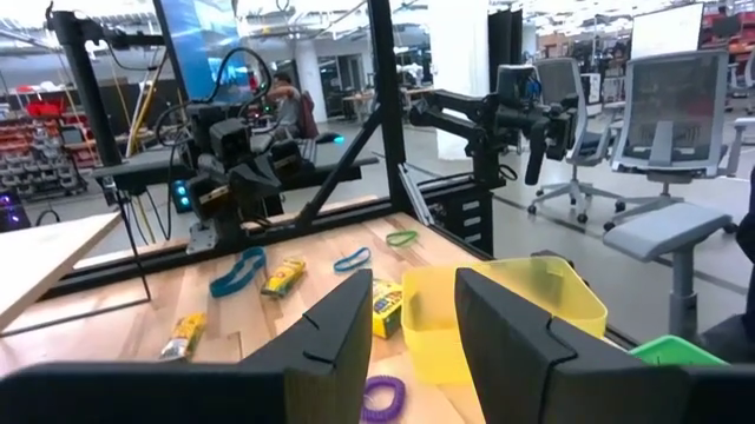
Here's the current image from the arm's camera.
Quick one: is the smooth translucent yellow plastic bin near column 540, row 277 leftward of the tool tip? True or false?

False.

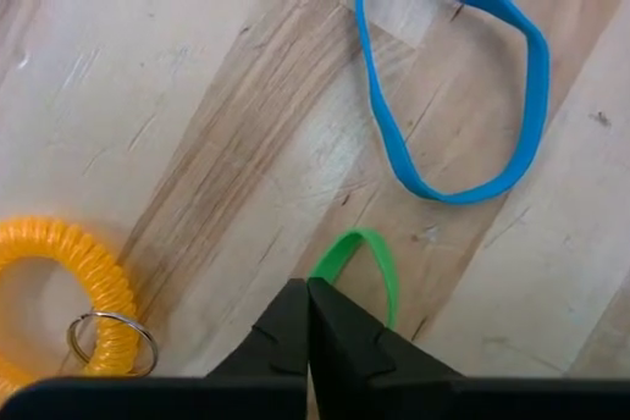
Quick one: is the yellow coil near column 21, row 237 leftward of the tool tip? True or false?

True.

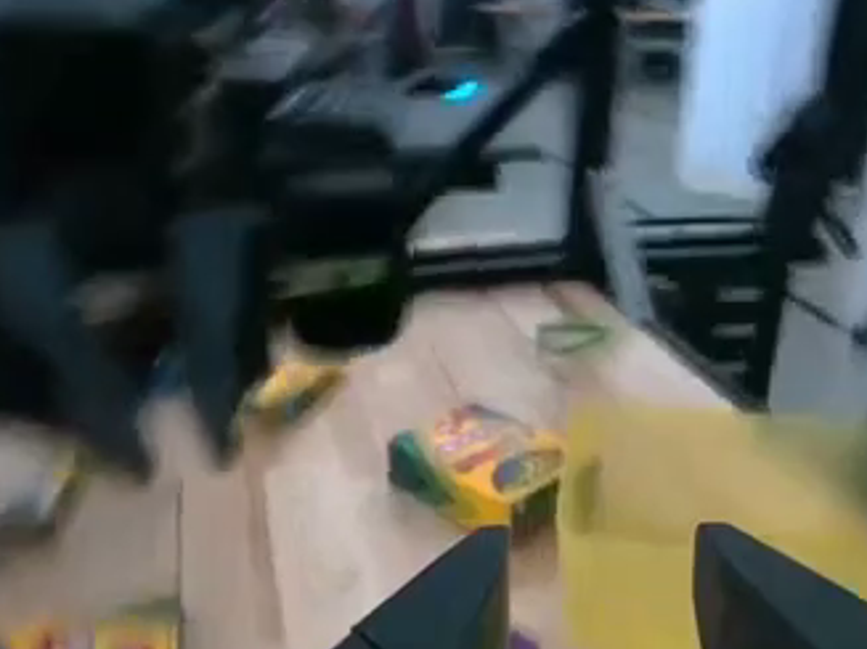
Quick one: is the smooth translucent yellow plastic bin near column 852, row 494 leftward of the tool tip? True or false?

False.

